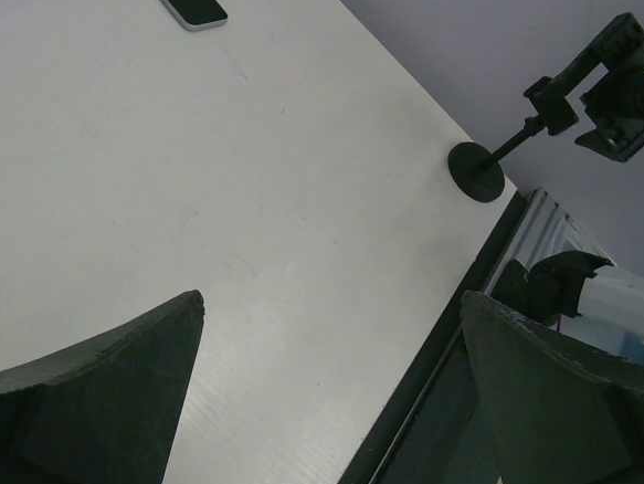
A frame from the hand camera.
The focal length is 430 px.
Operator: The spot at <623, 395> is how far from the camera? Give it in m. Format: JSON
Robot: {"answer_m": 0.064}
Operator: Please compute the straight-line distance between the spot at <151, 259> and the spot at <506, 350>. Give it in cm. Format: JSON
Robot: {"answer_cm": 39.5}
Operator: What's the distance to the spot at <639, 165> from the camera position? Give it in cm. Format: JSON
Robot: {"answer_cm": 67.5}
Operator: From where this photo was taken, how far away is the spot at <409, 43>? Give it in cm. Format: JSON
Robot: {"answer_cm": 77.1}
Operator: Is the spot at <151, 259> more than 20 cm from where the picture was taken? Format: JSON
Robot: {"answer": true}
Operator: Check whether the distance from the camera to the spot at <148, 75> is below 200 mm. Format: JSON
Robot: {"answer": false}
